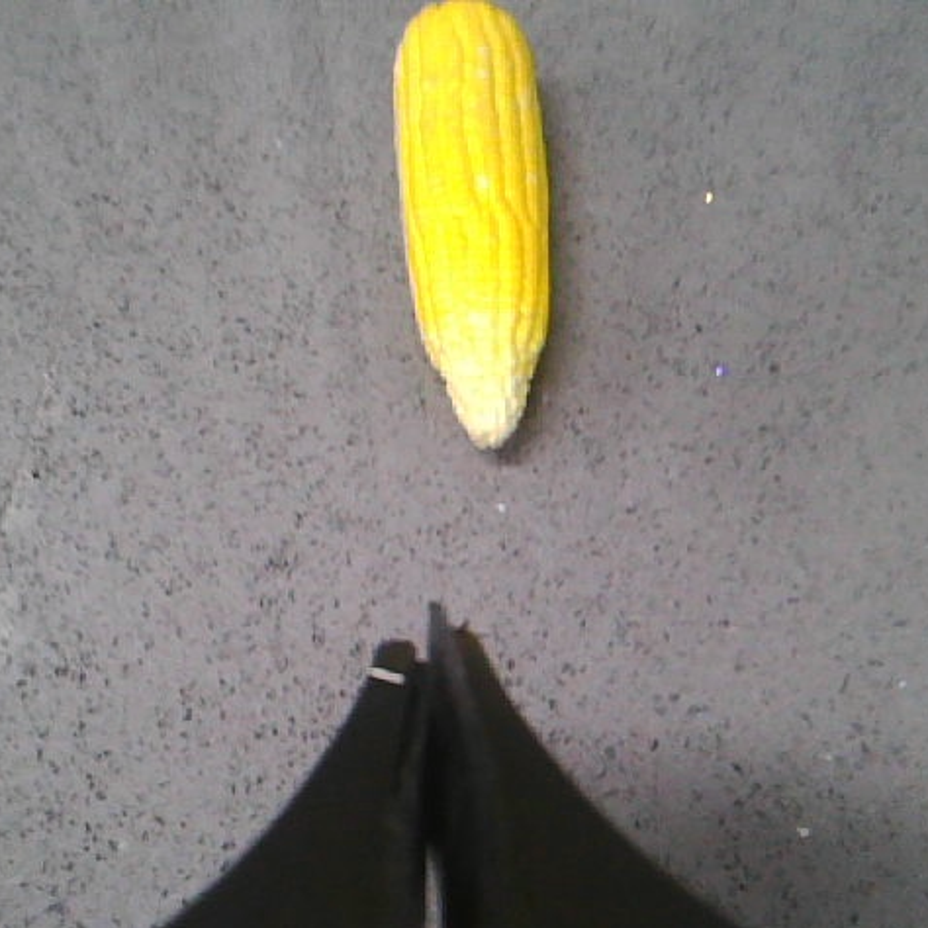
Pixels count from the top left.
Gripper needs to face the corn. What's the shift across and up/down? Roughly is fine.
1 cm right and 5 cm up.
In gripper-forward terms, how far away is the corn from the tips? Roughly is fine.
22 cm.
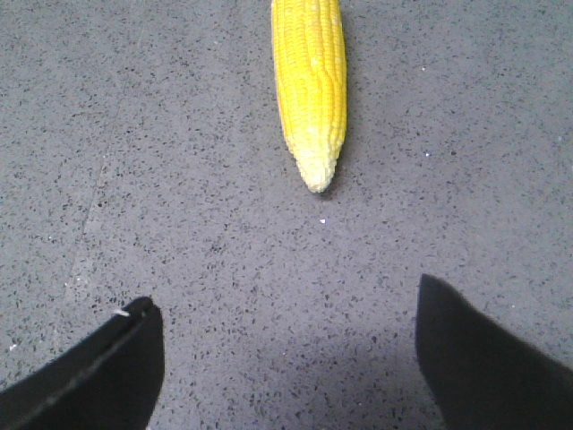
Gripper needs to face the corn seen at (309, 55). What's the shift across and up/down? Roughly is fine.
1 cm right and 6 cm up.
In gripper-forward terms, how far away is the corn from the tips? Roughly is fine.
20 cm.
